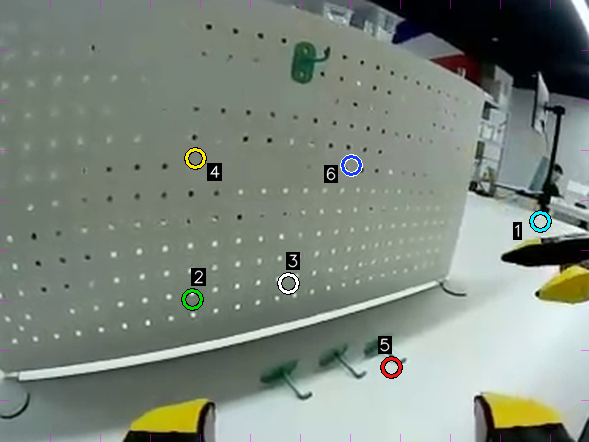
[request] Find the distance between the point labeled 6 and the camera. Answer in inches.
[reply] The depth of the point labeled 6 is 15.5 in.
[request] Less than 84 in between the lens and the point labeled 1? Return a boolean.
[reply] True
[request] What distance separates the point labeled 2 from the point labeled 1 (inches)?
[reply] The real-world distance between the point labeled 2 and the point labeled 1 is approximately 68.6 in.
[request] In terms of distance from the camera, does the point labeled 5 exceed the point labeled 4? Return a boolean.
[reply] True
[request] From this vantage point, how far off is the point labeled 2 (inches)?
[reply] The point labeled 2 is at a depth of 13.2 in.
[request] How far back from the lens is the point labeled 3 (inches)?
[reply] From the viewpoint of this photo, the point labeled 3 is 15.7 in away.
